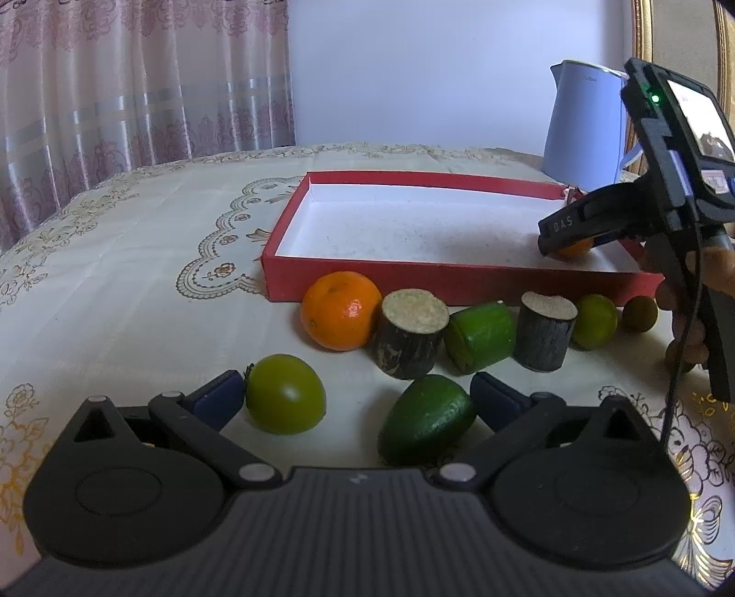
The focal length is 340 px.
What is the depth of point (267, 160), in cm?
54.2
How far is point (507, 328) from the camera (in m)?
0.163
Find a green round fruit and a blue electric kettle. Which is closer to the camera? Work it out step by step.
Green round fruit: pixel (284, 394), depth ≈ 12.9 cm
Blue electric kettle: pixel (585, 137), depth ≈ 43.9 cm
Compare the depths: 12.9 < 43.9
Answer: green round fruit
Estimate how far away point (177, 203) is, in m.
0.388
